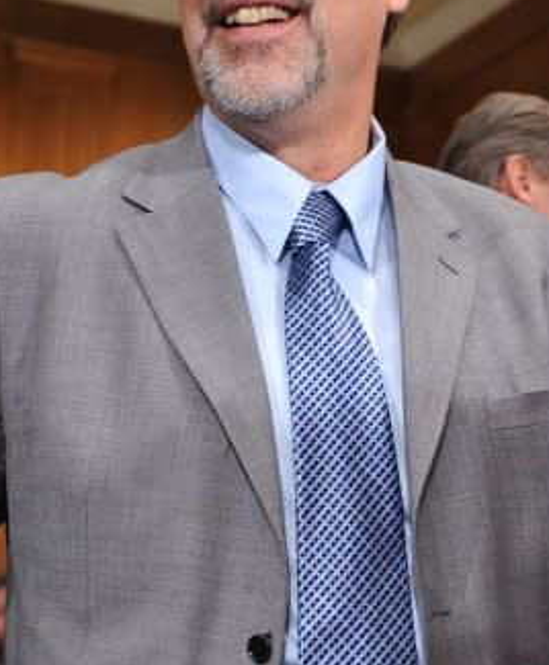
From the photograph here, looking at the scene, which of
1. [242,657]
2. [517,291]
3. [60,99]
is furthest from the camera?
[60,99]

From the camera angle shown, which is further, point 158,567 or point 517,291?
point 517,291

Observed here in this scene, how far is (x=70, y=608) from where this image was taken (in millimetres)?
1418

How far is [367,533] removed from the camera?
144 centimetres

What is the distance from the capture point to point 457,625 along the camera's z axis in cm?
144

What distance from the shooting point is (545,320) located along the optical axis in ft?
5.40

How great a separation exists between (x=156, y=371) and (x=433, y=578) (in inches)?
11.8

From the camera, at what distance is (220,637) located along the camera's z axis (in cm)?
138

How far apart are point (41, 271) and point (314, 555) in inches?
14.2

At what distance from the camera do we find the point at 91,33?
322 inches

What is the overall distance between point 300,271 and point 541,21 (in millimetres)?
5823

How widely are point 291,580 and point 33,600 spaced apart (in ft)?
0.74

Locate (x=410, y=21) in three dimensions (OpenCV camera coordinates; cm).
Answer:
(63, -145, 802)

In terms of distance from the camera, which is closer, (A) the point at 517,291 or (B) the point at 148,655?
(B) the point at 148,655

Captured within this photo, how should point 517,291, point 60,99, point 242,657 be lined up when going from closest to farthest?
point 242,657, point 517,291, point 60,99

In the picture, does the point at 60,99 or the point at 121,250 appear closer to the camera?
the point at 121,250

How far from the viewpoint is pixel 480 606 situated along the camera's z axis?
4.78 feet

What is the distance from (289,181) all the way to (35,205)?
24 centimetres

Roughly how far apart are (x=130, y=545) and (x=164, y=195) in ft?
1.19

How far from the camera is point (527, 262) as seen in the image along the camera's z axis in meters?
1.68

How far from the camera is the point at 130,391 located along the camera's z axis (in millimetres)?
1465

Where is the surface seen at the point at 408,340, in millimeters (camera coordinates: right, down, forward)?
(121, 8, 1534)

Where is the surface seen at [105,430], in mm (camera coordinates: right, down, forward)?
(-145, 85, 1443)
